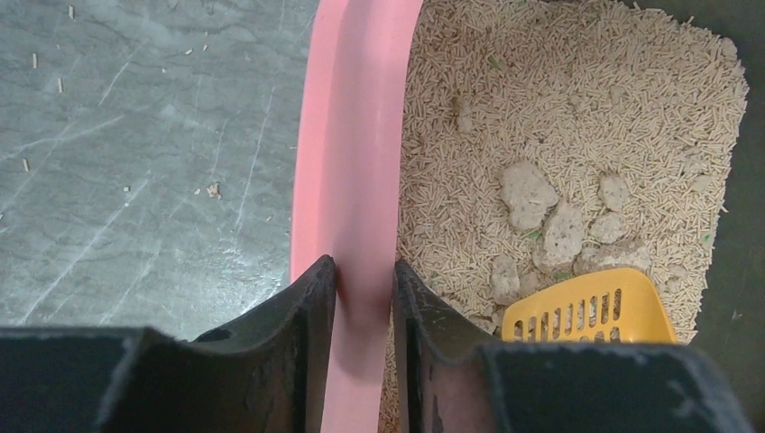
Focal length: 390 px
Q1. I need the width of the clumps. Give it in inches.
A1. Approximately 1.1 inches

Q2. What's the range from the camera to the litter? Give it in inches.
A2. Approximately 8.9 inches

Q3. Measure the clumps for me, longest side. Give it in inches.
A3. Approximately 1.5 inches

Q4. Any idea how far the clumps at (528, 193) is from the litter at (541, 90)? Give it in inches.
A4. Approximately 2.4 inches

